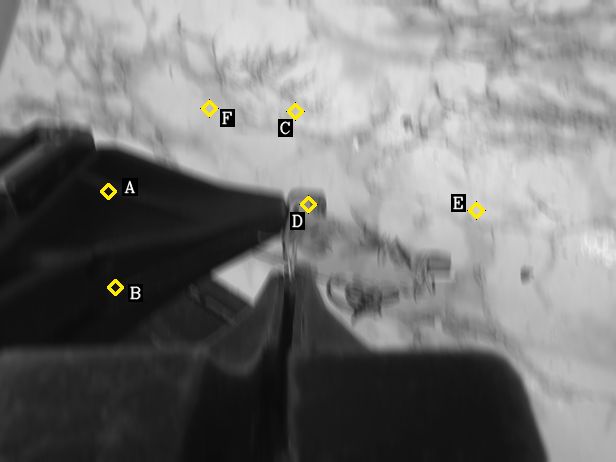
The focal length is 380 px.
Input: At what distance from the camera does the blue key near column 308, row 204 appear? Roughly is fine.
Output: The camera is 7 inches from the blue key near column 308, row 204.
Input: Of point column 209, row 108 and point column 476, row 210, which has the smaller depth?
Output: It looks like point column 476, row 210 is nearer.
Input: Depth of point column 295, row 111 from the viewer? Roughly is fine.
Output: 14 inches.
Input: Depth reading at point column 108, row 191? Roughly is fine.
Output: I'd estimate 5 inches.
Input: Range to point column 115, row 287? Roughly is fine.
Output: Point column 115, row 287 sits about 5 inches away.
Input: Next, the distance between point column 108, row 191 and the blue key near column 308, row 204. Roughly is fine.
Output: Straight line: 3 inches.
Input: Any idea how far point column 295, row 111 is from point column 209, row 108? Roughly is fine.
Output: Straight line: 4 inches.
